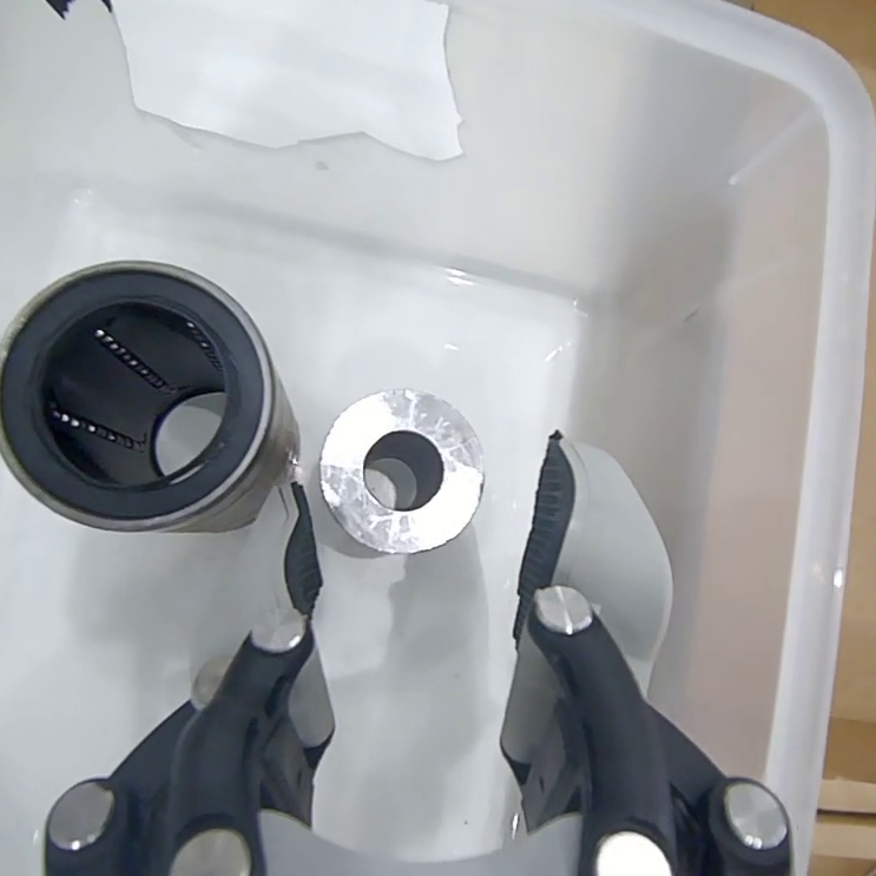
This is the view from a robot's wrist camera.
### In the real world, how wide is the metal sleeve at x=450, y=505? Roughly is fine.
Just about 4 centimeters.

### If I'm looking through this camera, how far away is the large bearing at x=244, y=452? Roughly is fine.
Roughly 11 centimeters.

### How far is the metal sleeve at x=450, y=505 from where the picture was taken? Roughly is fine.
It's roughly 13 centimeters from the lens.

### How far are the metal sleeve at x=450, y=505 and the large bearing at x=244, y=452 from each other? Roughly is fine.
I'd say 5 centimeters.

